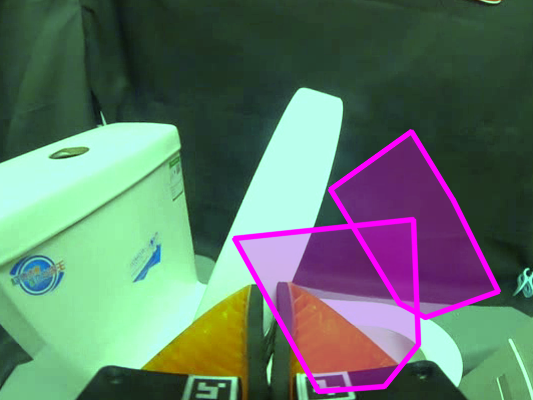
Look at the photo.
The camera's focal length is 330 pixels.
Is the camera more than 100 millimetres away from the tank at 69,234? yes
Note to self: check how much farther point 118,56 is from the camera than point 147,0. 135 millimetres
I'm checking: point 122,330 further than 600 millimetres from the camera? no
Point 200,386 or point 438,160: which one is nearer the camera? point 200,386
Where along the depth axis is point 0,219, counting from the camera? 192 millimetres
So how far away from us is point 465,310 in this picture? 1157 millimetres
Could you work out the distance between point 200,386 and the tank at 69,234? 261 millimetres
